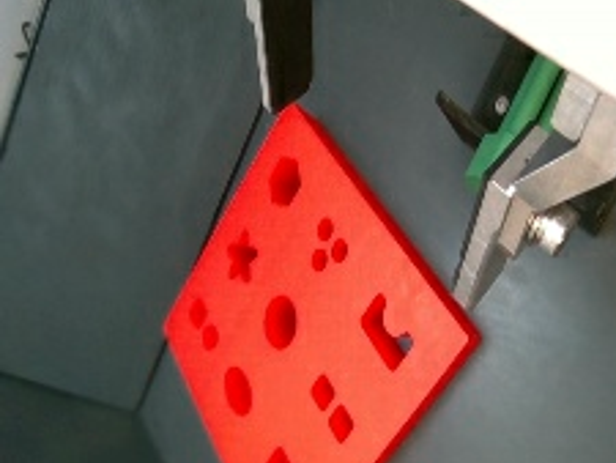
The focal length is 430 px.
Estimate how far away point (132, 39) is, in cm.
42.7
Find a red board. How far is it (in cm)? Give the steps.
Pixel: (308, 335)
Endpoints: (196, 268), (403, 435)
Size in pixels = sqrt((403 - 196)^2 + (435 - 268)^2) = 266 px
Real size ≈ 24.3 cm
Depth = focal length * real size / size in pixels = 430 * 24.3 / 266 = 39.3 cm
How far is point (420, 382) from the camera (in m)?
0.32
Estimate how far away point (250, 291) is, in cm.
40.3
